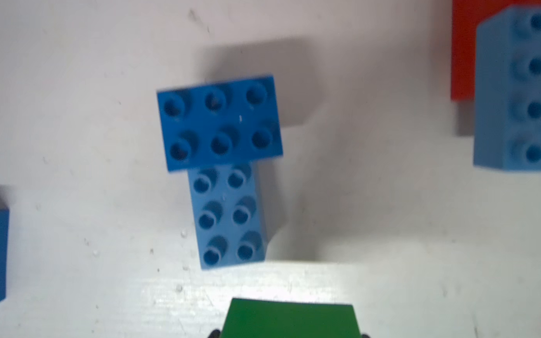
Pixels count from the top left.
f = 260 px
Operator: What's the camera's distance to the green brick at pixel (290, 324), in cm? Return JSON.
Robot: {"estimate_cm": 8.9}
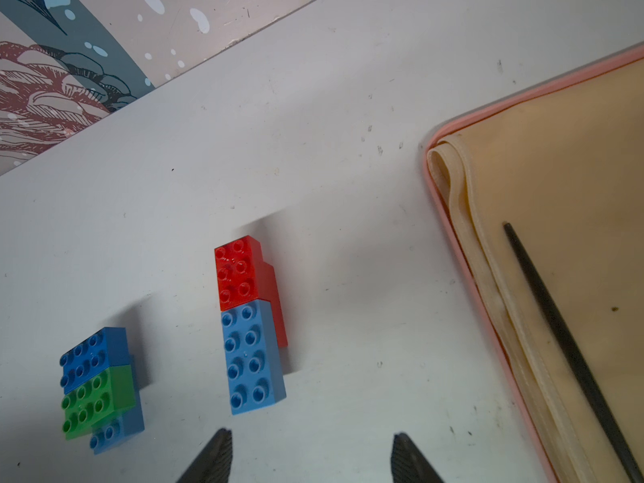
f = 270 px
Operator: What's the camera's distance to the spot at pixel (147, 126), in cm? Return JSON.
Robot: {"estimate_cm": 34.9}
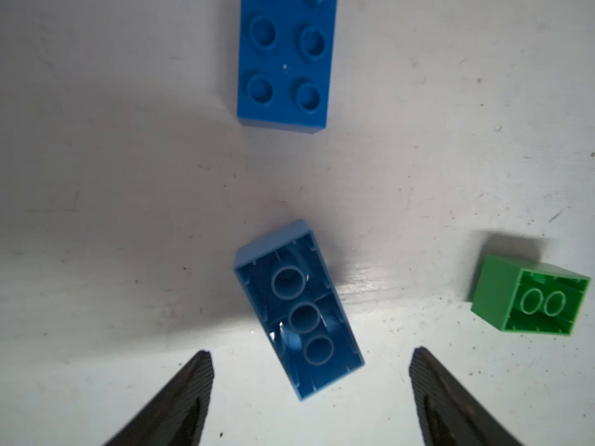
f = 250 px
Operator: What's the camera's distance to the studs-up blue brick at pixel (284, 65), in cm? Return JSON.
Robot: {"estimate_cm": 8.6}
